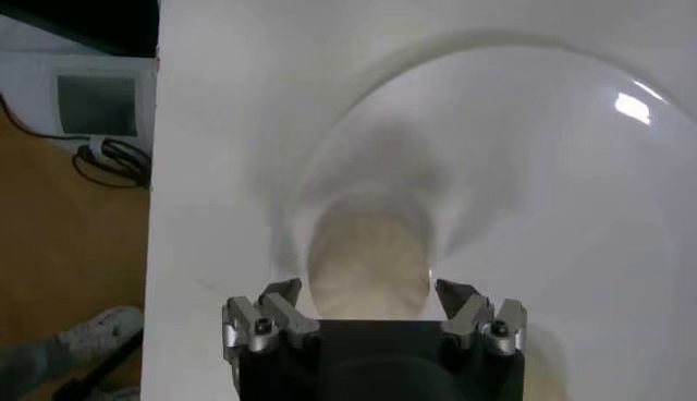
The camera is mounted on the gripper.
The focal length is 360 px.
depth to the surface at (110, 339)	951 millimeters.
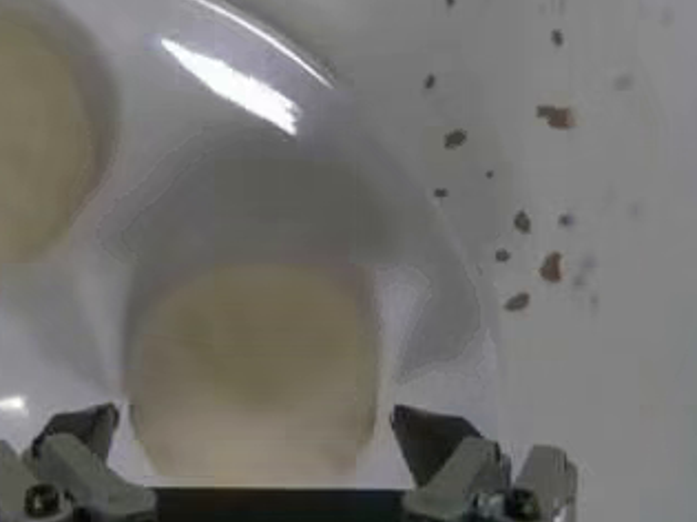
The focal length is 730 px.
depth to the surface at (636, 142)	290 millimeters.
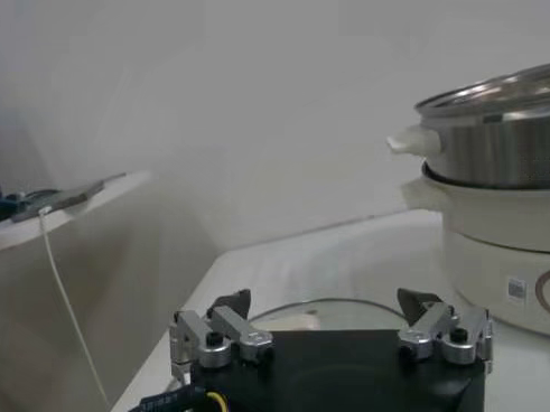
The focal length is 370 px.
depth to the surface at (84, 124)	770 millimeters.
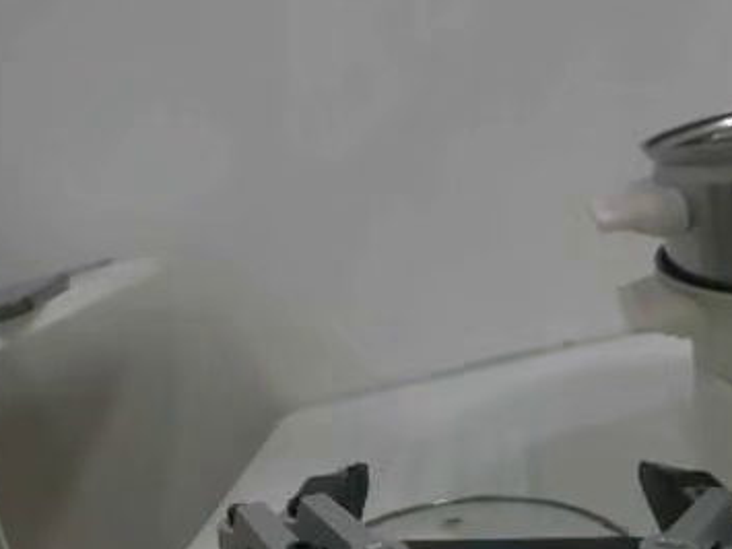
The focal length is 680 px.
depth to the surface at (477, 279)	725 millimeters.
